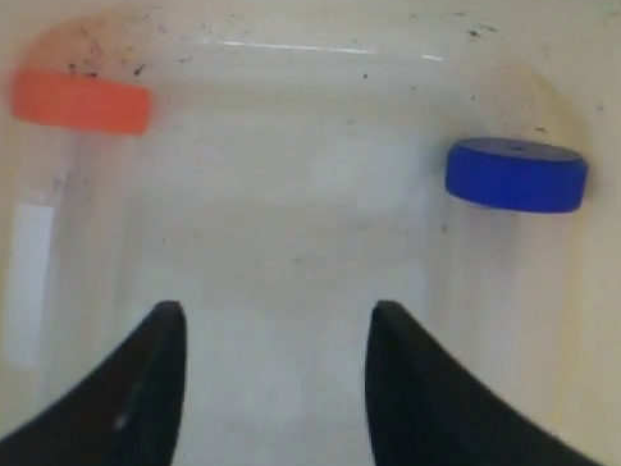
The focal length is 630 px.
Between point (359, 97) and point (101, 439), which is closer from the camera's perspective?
point (101, 439)

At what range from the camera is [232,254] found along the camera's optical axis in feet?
0.612

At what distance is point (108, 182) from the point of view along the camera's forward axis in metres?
0.181

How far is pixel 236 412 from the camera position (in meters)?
0.195

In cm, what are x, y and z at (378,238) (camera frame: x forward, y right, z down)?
(18.8, 2.0, 0.2)

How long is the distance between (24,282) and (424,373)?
13.1 centimetres

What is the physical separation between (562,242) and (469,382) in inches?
4.06

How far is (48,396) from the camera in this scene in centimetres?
19.0

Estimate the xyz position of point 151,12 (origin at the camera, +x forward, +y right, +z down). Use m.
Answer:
(0.167, -0.043, -0.060)

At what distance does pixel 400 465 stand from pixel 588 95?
0.105 m

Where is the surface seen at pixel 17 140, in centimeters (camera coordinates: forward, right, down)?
(16.9, -8.0, -2.5)

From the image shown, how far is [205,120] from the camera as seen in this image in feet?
0.588

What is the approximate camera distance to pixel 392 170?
18.4 cm

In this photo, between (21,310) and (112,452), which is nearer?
(112,452)

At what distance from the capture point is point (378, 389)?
0.366 feet

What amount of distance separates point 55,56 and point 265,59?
2.27 inches

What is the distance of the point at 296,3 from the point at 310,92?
2.7cm

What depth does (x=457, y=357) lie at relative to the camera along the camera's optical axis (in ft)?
0.639

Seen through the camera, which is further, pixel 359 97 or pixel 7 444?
pixel 359 97

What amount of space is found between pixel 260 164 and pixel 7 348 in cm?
9.0

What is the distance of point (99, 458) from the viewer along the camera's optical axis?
6.9 centimetres
